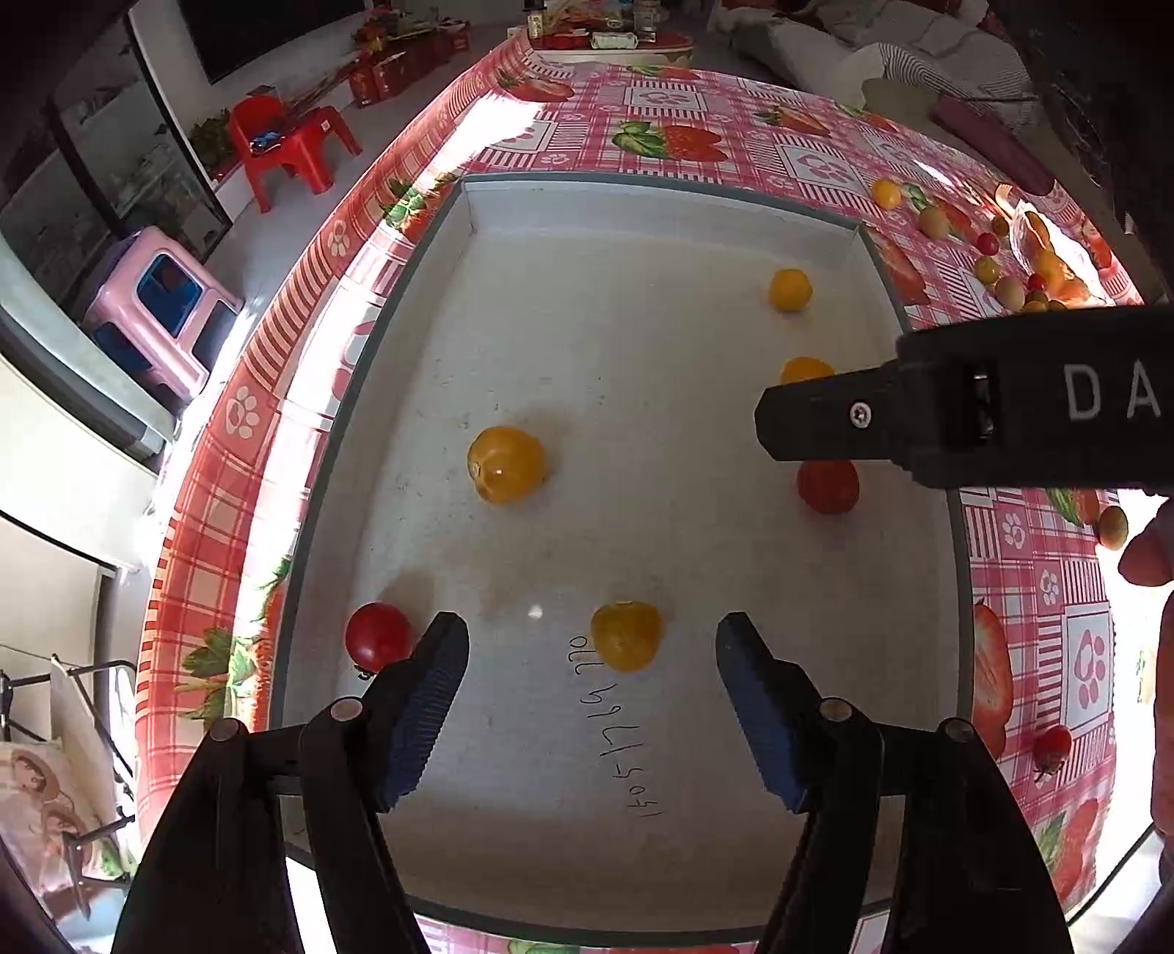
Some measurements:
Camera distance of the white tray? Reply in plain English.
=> Roughly 18.1 centimeters.
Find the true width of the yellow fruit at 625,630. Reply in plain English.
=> 2.0 centimeters wide.
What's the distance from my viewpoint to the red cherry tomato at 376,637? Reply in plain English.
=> Depth: 12.1 centimeters.
